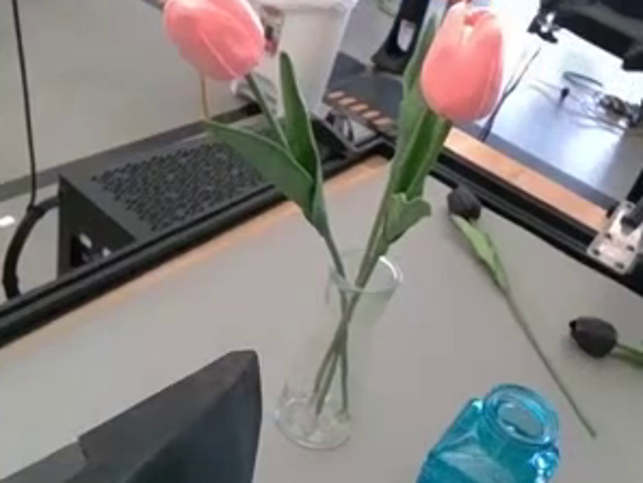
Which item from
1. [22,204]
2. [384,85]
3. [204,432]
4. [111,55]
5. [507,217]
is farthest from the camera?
[384,85]

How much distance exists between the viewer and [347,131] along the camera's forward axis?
33.38 inches

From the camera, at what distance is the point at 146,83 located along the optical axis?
2701 mm

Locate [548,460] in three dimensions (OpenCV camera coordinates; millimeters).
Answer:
(130, 125, 385)

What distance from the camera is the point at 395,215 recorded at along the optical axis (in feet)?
1.080

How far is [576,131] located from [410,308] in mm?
3052

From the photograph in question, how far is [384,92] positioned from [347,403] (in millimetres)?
2858

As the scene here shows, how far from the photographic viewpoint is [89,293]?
55.7 cm

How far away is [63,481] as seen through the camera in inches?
2.69

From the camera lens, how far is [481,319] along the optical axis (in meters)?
0.653

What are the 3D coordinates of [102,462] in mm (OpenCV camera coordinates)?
(-22, 22, 72)

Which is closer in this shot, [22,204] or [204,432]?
[204,432]

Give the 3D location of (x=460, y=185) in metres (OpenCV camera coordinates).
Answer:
(0.161, -0.065, 0.802)

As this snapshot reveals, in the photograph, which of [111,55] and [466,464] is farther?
[111,55]

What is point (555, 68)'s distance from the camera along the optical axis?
369.9 cm

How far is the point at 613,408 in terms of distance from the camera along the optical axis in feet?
1.941

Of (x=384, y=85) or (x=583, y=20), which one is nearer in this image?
(x=583, y=20)

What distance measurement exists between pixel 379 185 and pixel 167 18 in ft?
1.767

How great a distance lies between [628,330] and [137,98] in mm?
2214

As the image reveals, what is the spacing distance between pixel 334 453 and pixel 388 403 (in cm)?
6.9

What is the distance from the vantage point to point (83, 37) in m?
2.875

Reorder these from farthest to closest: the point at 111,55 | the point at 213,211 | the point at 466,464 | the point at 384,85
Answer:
the point at 384,85
the point at 111,55
the point at 213,211
the point at 466,464

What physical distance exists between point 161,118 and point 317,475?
2.192 meters
